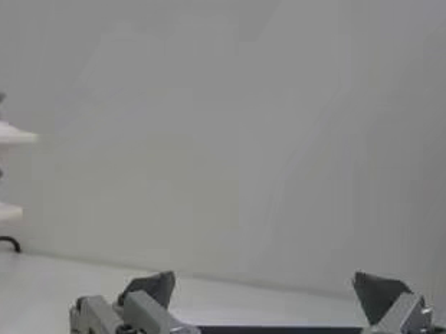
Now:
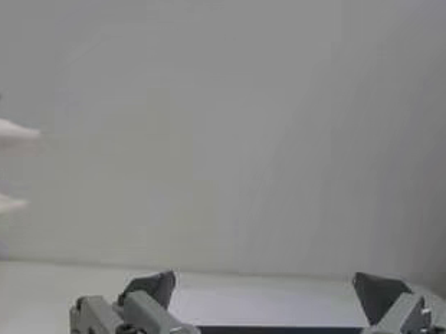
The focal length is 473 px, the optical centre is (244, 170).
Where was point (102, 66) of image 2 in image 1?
[131, 58]
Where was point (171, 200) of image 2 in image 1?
[196, 201]
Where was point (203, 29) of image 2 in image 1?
[237, 20]
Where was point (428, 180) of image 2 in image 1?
out of view
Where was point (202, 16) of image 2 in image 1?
[236, 6]
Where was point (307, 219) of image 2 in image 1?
[339, 230]
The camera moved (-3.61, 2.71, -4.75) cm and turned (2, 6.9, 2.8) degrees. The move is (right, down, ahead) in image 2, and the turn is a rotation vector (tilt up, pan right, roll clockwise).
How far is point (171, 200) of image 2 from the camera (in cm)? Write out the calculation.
In image 1: (196, 201)
Lens distortion: small
With the camera's turn undone = (196, 201) rotated by (-2, -6.9, -2.8) degrees = (139, 222)
Parallax in x = 139 - 171 = -32 px
Pixels from centre = 139 - 244 = -105 px
Depth = (focal length · move right - pixels from centre · move ahead) / parallax = (473 · (-3.61) - (-105) · (-4.75)) / (-32) = (-1707.53 - 498.75) / (-32) = -2206.28 / (-32) = 68.9 cm
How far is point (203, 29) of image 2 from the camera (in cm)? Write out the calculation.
In image 1: (237, 20)
Lens distortion: small
With the camera's turn undone = (237, 20) rotated by (-2, -6.9, -2.8) degrees = (173, 39)
Parallax in x = 173 - 203 = -30 px
Pixels from centre = 173 - 244 = -71 px
Depth = (focal length · move right - pixels from centre · move ahead) / parallax = (473 · (-3.61) - (-71) · (-4.75)) / (-30) = (-1707.53 - 337.25) / (-30) = -2044.78 / (-30) = 68.2 cm
